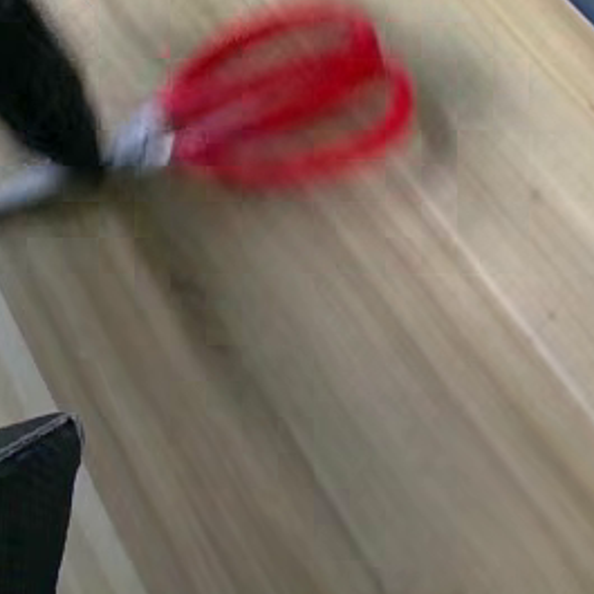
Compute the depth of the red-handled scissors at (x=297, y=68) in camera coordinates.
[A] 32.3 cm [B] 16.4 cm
[A]
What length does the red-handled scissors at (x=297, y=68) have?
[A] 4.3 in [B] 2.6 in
[A]
